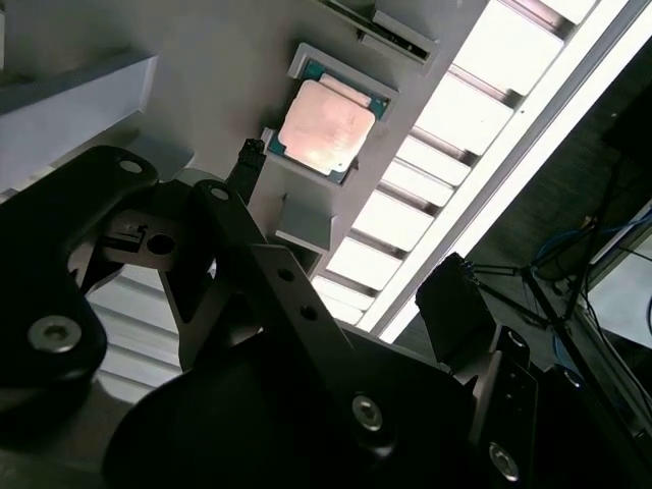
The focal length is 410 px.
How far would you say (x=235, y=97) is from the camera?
0.22 meters

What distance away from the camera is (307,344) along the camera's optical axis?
0.229ft

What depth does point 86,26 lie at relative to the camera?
0.21m

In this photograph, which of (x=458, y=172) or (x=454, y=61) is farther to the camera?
(x=458, y=172)

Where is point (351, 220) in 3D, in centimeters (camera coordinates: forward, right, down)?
(26.5, 1.8, -1.4)

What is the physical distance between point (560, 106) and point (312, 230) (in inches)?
6.21

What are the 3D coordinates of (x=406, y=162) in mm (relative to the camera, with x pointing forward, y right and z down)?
(250, 51, -49)

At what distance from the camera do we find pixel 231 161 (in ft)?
0.81

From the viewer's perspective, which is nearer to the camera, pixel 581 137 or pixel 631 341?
pixel 581 137

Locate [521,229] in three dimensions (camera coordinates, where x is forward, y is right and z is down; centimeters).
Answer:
(124.1, 60.7, -4.0)

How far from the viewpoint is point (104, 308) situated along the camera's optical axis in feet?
1.07

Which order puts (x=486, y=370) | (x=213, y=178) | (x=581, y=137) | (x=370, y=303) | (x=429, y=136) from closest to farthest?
(x=486, y=370) → (x=213, y=178) → (x=429, y=136) → (x=370, y=303) → (x=581, y=137)

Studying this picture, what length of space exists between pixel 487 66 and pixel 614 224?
1218 mm

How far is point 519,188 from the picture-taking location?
255mm

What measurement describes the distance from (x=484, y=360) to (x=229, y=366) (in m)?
0.07

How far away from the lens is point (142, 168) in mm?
98

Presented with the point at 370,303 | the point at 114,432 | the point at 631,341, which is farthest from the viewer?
the point at 631,341

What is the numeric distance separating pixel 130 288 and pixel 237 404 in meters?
0.28

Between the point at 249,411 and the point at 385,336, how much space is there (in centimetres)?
27.6

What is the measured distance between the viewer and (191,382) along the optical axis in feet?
0.21

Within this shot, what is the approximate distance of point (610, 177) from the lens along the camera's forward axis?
1.13 m

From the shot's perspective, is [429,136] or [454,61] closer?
[454,61]

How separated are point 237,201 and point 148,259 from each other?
2.7 centimetres
